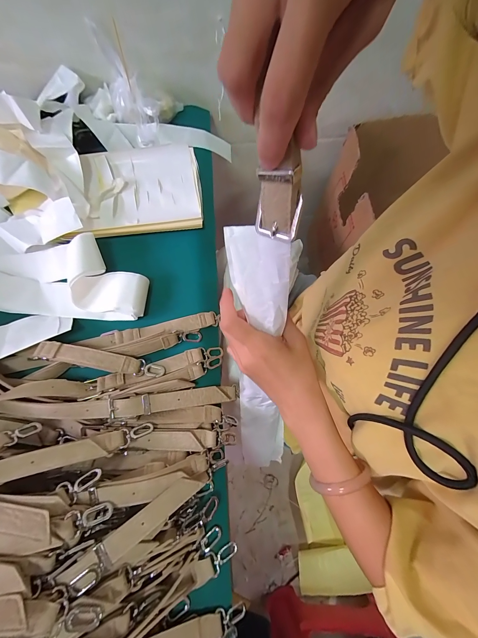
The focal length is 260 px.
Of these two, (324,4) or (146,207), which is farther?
(146,207)

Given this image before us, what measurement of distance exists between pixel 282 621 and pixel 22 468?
0.955 metres

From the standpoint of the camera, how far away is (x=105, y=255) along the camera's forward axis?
0.460 metres

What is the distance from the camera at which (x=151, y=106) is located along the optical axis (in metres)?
0.501

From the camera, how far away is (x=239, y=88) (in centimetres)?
12.5

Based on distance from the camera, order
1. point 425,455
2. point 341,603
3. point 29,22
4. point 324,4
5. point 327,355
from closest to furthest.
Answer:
1. point 324,4
2. point 425,455
3. point 327,355
4. point 29,22
5. point 341,603

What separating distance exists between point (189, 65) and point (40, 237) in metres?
0.445

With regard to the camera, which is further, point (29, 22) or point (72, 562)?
point (29, 22)

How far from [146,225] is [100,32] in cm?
34.9

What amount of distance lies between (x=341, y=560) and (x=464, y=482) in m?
1.027

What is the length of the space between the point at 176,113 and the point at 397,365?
26.02 inches

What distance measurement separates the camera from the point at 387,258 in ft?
0.710

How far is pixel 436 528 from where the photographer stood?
0.786 feet

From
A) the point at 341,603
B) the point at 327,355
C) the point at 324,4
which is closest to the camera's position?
the point at 324,4

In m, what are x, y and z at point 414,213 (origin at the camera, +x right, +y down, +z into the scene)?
(0.144, -0.087, 0.217)

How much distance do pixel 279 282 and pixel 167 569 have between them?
0.352 m

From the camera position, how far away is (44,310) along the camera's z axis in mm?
422

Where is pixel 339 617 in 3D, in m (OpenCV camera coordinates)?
(0.311, 0.918, 0.810)

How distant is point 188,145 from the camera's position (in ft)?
1.755

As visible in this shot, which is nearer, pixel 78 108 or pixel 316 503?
pixel 78 108

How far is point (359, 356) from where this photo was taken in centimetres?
20.7

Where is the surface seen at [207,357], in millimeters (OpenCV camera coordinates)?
(-50, 59, 409)

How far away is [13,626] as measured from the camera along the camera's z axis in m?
0.215
